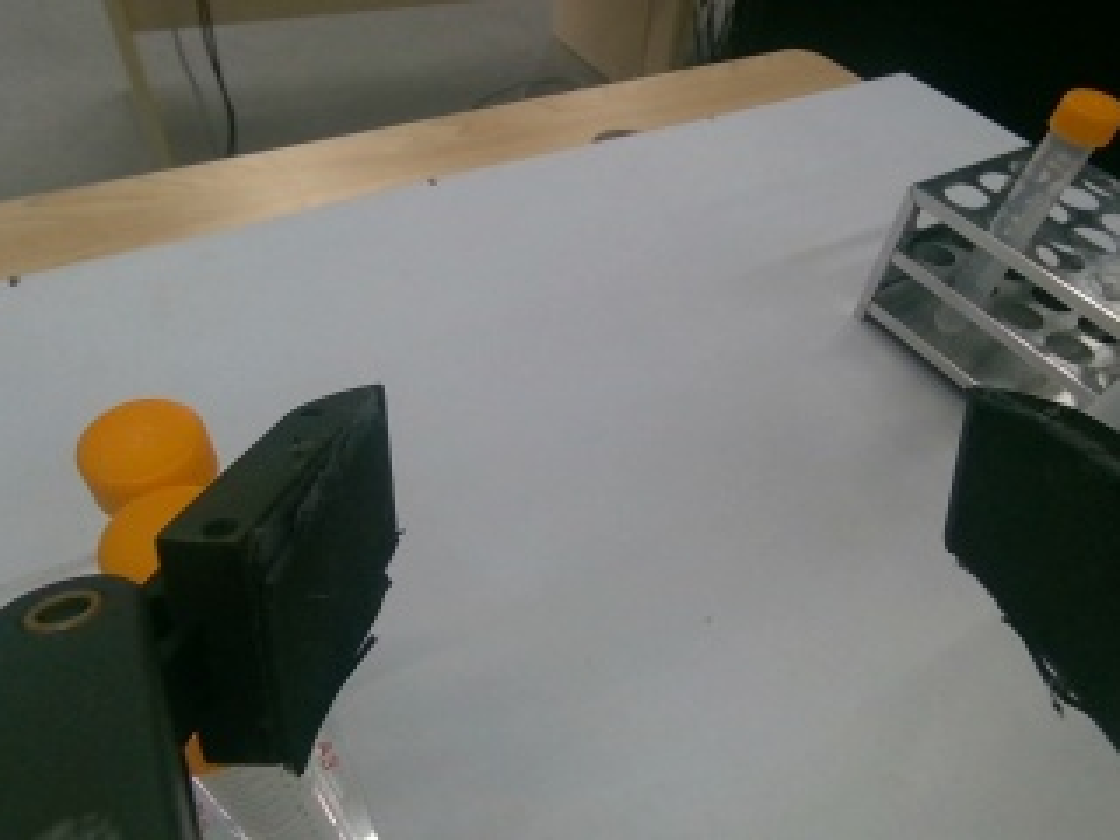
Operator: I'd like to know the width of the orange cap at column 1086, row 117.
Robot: 1.9 centimetres
